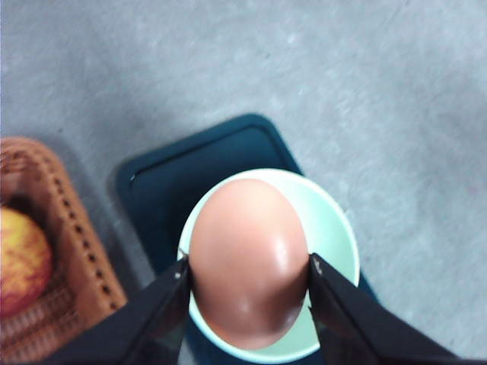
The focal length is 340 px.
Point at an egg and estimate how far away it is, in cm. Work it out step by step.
Position in the image: (249, 256)
Edges: (239, 179), (259, 347)
Size in pixels = √((259 - 239)² + (347 - 179)²) = 169 px
Actual size ≈ 5.6 cm
Distance from the camera = focal length · actual size / size in pixels = 340 · 5.6 / 169 = 11.3 cm
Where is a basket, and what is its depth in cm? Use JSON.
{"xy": [84, 293], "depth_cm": 23.6}
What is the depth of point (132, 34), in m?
0.364
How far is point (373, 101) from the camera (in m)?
0.403
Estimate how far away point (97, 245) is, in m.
0.233
